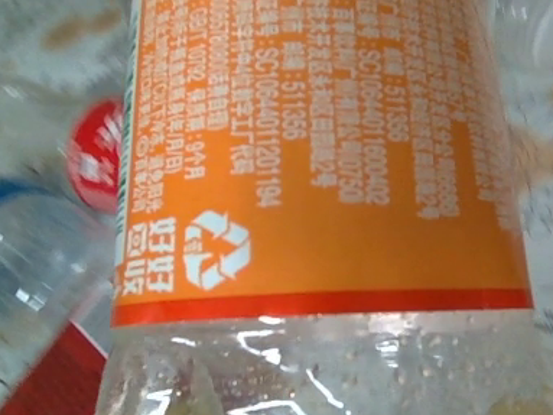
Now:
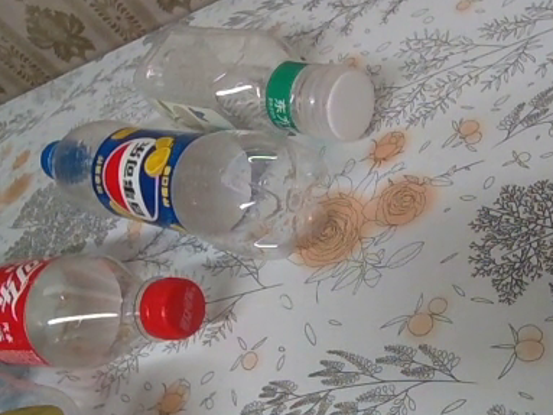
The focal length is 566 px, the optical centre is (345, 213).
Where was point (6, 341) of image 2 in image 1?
[104, 184]
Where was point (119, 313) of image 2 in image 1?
hidden
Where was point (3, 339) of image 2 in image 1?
[101, 180]
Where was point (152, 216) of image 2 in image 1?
hidden
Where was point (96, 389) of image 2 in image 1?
hidden
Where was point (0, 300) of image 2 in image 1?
[108, 136]
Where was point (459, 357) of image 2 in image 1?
out of view
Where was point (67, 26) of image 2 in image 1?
out of view
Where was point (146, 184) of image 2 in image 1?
hidden
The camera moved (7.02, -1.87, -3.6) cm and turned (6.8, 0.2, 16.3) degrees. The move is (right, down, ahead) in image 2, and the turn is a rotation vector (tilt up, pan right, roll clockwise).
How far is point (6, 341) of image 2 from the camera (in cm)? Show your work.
Same point in image 1: (104, 184)
Lens distortion: small
Without the rotation = (104, 184) rotated by (-6.8, -0.2, -16.3) degrees = (111, 320)
Parallax in x = 111 − 6 = 105 px
Pixels from centre = 111 − 345 = -234 px
Depth = (focal length × move right − pixels from centre × move ahead) / parallax = (566 × 7.02 − (-234) × (-3.6)) / 105 = (3973.32 − 842.4) / 105 = 3130.92 / 105 = 29.8 cm
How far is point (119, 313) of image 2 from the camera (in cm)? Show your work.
Same point in image 1: hidden, so can't triangulate
Depth by eye ≈ 28.7 cm
